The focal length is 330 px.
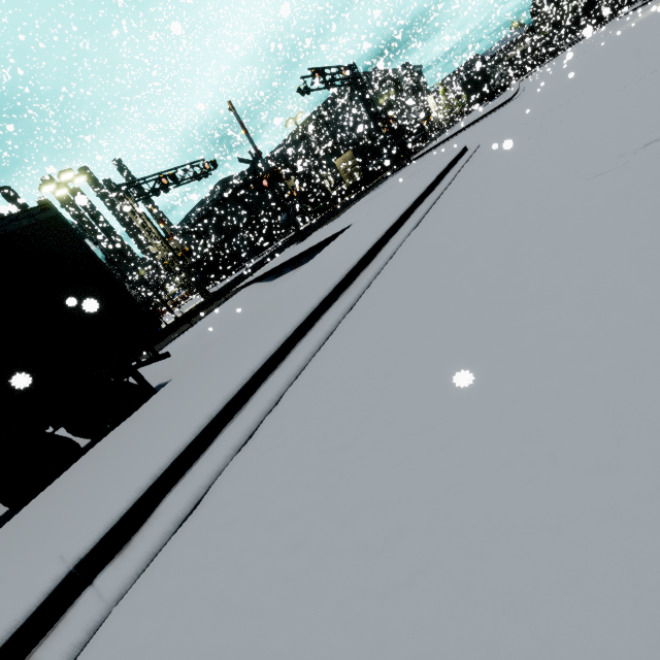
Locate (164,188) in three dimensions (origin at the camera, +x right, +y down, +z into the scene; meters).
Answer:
(-11.58, -9.92, 23.09)

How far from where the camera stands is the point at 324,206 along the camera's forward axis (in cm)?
4044

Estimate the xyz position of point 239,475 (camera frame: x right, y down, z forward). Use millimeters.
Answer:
(-685, 1108, 2506)

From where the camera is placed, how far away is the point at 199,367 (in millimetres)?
5258

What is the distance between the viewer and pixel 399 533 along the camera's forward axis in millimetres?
1428

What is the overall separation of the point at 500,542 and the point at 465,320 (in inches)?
65.1

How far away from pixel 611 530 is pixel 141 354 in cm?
1417

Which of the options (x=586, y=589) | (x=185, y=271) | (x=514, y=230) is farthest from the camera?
(x=185, y=271)

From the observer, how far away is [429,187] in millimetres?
8367

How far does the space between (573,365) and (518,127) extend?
459 inches

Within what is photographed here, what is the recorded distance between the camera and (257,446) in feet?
8.94

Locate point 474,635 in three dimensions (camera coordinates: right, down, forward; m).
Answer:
(0.45, 0.94, 1.02)

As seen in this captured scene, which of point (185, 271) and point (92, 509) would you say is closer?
point (92, 509)

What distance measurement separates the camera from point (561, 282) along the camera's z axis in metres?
2.28

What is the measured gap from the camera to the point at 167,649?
159 cm

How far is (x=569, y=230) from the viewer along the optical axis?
112 inches

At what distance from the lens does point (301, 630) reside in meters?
1.31

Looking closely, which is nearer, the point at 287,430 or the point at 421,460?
the point at 421,460

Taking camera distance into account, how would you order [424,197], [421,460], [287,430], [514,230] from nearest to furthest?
[421,460]
[287,430]
[514,230]
[424,197]

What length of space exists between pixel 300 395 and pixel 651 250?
2.71 m

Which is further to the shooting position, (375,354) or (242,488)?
(375,354)

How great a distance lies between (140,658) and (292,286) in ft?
19.3

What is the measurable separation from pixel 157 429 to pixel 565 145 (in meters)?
7.16
